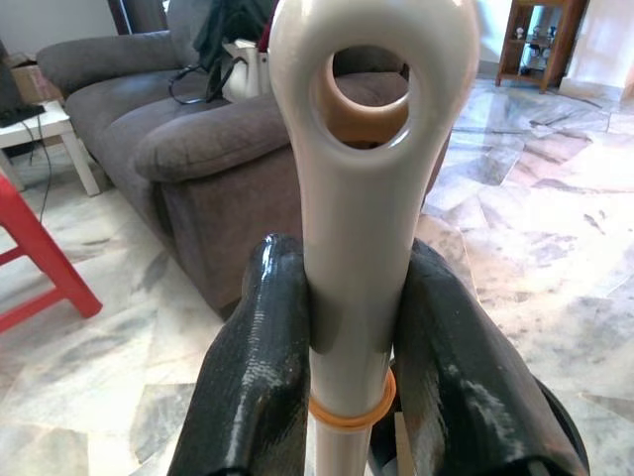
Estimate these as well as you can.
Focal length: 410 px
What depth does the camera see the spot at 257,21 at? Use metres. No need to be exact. 1.03 metres.
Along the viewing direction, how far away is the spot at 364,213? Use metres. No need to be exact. 0.07 metres.
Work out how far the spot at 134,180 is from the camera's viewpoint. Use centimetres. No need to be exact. 101 centimetres.
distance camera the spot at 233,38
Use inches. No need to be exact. 45 inches.
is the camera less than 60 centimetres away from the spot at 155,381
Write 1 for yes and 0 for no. 0
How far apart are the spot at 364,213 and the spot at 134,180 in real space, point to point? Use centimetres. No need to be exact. 106 centimetres.
